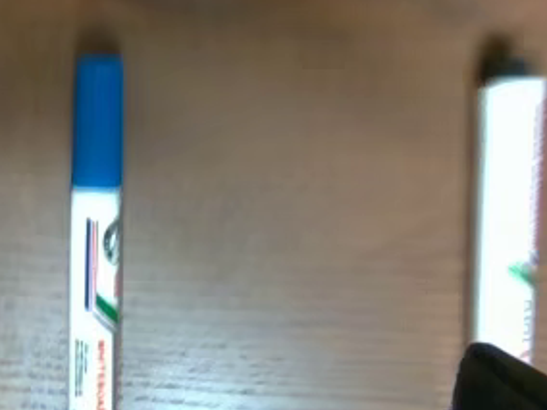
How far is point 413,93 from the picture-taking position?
8.13 inches

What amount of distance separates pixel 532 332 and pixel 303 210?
0.287ft

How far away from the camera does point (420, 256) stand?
0.216 m

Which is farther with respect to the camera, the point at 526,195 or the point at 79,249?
the point at 526,195

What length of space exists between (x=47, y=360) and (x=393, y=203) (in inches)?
4.80

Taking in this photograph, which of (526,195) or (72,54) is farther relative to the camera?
(526,195)

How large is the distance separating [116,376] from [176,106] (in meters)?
0.086

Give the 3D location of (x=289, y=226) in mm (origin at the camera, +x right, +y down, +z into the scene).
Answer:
(4, 6, 205)

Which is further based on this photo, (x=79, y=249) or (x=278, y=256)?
(x=278, y=256)

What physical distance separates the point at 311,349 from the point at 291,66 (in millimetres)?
91

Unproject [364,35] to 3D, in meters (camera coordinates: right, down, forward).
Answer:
(0.028, -0.053, 0.200)

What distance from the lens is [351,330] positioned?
0.705 ft

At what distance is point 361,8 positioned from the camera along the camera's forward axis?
0.652ft

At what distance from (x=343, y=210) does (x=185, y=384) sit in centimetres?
7.6

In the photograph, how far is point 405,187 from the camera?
0.211m

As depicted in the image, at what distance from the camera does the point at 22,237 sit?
18.7cm

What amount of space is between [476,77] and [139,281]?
0.125 meters

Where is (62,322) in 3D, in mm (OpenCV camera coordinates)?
(-67, 38, 194)

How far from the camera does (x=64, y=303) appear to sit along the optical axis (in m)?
0.193

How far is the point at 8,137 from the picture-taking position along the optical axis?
181 mm

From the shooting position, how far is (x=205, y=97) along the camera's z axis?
0.631 ft
